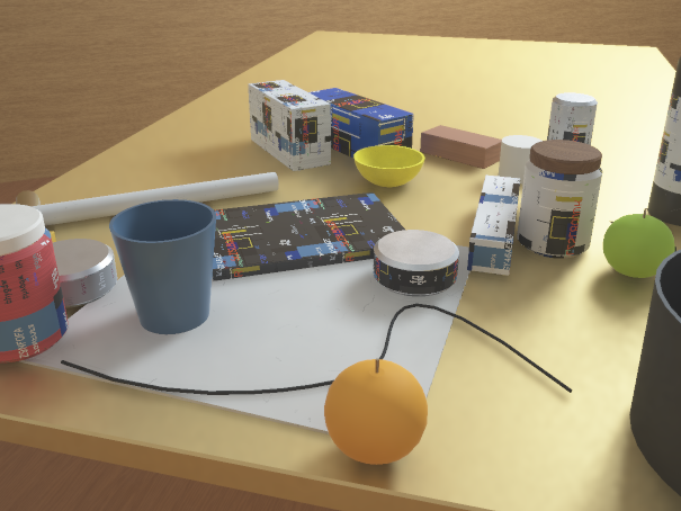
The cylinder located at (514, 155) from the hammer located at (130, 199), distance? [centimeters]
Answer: Somewhere around 50.3 cm.
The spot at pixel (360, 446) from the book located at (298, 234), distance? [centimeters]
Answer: Somewhere around 35.4 cm.
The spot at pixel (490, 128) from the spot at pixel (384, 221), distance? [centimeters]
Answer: Somewhere around 45.6 cm.
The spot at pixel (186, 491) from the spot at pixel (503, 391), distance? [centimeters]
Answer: Somewhere around 101.8 cm.
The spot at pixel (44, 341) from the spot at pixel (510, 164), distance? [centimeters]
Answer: Somewhere around 62.5 cm.
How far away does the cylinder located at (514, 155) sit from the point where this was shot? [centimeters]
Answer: Depth: 91.9 cm.
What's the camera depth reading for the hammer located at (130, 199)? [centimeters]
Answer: The depth is 83.0 cm.
